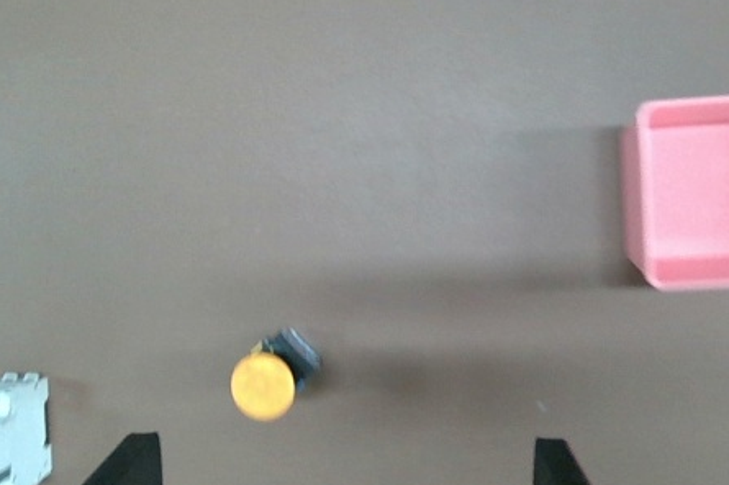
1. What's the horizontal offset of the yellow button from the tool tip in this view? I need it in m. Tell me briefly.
That's 0.067 metres left.
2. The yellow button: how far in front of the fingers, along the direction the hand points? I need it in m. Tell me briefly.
0.213 metres from the fingertips.
